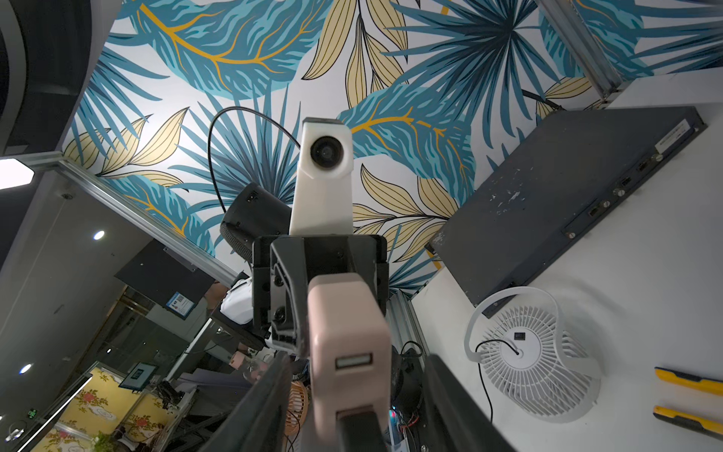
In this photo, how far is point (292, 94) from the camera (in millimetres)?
610

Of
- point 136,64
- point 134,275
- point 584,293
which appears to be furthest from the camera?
point 134,275

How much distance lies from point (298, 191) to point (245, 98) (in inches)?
21.53

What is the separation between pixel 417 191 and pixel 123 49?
2.479 feet

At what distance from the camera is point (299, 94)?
0.611 m

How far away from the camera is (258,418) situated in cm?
6.6

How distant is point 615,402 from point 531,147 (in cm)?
51.5

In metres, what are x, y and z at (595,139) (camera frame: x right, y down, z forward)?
(0.462, -0.149, 0.486)

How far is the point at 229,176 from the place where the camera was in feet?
2.197

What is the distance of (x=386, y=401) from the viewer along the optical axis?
0.084 m

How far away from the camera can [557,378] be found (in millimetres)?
309

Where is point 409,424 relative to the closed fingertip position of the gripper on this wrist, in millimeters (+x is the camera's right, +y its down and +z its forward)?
(103, 310, 391)

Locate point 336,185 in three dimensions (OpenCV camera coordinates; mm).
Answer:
(-14, -24, 180)

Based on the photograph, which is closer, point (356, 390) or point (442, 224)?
point (356, 390)

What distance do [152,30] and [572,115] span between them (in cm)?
95.1

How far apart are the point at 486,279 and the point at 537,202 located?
0.181m

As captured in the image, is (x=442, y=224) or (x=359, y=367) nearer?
(x=359, y=367)

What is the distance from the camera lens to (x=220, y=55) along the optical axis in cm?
57.4

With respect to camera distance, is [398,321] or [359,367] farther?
[398,321]

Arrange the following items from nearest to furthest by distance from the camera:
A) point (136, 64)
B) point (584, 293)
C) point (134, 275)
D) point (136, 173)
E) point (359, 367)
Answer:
1. point (359, 367)
2. point (584, 293)
3. point (136, 64)
4. point (136, 173)
5. point (134, 275)

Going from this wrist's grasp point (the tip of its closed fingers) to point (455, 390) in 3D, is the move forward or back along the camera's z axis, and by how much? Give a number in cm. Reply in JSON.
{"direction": "back", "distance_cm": 2.1}

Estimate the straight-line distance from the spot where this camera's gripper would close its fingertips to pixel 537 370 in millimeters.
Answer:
351

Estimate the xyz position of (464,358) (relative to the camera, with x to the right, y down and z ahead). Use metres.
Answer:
(0.211, 0.245, 0.490)

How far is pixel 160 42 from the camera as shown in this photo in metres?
0.560

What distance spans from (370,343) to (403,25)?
679mm

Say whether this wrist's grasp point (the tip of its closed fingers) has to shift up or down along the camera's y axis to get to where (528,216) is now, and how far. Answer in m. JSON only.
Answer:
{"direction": "up", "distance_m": 0.063}

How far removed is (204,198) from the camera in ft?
2.252
